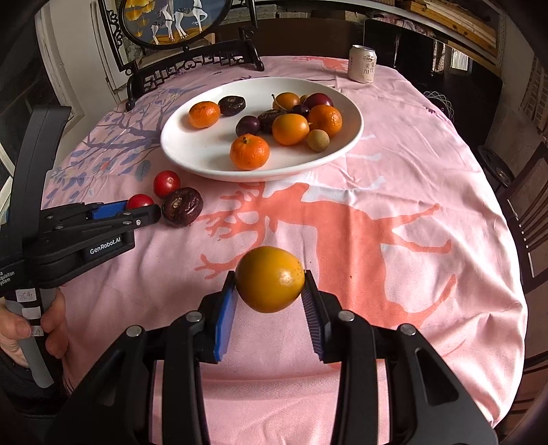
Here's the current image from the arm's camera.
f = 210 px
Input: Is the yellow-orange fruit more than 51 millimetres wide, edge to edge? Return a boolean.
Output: False
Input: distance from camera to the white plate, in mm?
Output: Roughly 235 millimetres.
